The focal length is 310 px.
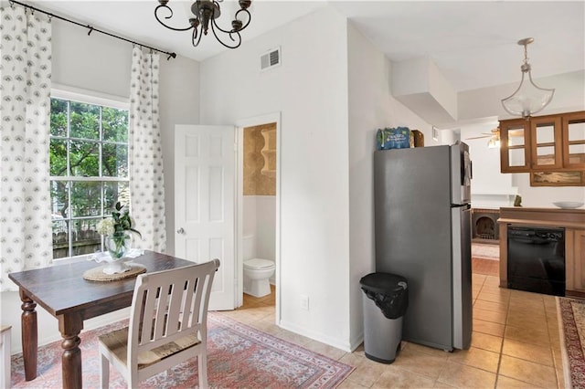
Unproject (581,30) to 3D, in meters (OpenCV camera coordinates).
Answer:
(2.75, -1.56, 2.97)

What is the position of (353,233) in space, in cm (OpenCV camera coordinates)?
(52, 34, 270)

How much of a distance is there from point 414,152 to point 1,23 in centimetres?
357

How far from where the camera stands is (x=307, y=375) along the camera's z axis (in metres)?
2.29

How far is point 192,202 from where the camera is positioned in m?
3.50

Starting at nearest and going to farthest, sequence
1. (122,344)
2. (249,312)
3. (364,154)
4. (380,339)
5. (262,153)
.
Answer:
(122,344), (380,339), (364,154), (249,312), (262,153)

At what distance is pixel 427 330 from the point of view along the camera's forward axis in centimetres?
272

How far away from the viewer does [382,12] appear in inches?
104

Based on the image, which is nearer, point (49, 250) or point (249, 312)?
point (49, 250)

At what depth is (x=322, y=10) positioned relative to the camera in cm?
279

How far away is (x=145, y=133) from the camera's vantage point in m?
3.41

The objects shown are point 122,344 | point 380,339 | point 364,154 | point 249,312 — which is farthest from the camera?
point 249,312

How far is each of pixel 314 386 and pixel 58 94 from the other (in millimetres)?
3328

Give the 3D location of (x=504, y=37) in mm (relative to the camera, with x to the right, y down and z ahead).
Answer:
(2079, -1541, 3080)

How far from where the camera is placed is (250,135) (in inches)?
177

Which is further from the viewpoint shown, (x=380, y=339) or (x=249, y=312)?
(x=249, y=312)

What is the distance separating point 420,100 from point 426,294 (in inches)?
88.4

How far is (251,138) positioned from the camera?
450cm

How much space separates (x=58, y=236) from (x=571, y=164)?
6.12m

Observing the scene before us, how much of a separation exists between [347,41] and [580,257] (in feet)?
12.6

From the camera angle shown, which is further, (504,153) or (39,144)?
(504,153)

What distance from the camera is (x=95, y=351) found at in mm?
2605

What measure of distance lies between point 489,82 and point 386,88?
1.95 metres
